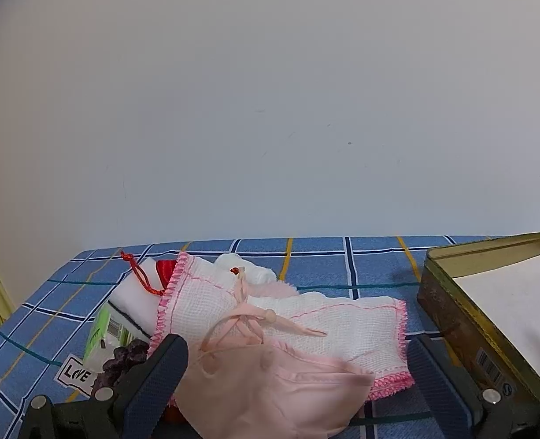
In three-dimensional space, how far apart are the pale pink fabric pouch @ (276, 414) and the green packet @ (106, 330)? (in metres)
0.16
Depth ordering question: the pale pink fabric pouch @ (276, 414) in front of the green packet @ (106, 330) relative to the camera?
yep
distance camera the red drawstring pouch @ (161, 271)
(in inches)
8
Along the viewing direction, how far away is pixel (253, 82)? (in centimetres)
33
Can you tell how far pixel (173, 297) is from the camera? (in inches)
7
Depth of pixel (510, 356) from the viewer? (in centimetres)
10
